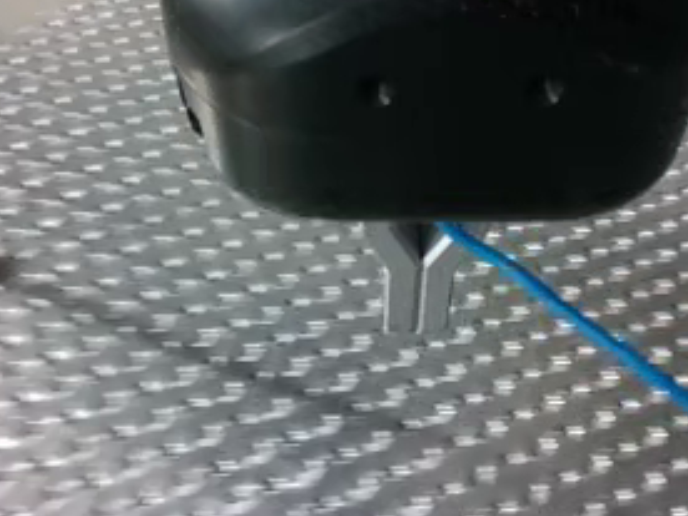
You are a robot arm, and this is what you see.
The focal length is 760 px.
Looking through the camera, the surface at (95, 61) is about 43 centimetres away.
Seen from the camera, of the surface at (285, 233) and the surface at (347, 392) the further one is the surface at (285, 233).
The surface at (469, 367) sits 31 centimetres from the camera.
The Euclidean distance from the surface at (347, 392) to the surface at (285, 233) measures 9 centimetres.
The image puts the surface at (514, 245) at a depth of 36 centimetres.
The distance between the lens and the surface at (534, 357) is 32 centimetres.
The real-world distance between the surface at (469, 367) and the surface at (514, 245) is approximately 7 centimetres.
